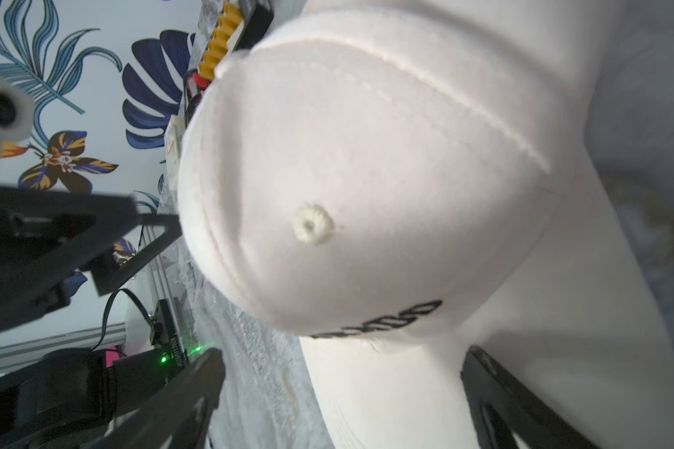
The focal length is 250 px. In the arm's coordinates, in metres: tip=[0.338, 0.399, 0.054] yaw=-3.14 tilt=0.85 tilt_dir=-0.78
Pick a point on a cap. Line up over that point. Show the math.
Cap: at (398, 219)
Going straight down, the gripper lands at: (404, 330)
Offset right in the picture ≈ 0.034 m, ignoring height (the point only appears left of the landing spot because of the viewpoint)
Offset up in the picture ≈ 0.047 m
Picture right, in the arm's axes = (cos(yaw), sin(yaw)) = (cos(-3.14), sin(-3.14)) = (-1.000, -0.002)
Picture up, in the arm's axes = (-sin(yaw), cos(yaw)) = (0.002, -1.000)
Move = offset right × picture right + offset up × picture up = 0.034 × (-1.000, -0.002) + 0.047 × (0.002, -1.000) = (-0.034, -0.047) m
Goal = tip + move = (0.338, 0.399) + (-0.034, -0.047) = (0.304, 0.352) m
Length of the move = √((-0.034)² + (-0.047)²) = 0.058 m
Already lined up (within 0.02 m)? 0.058 ≥ 0.02, so no
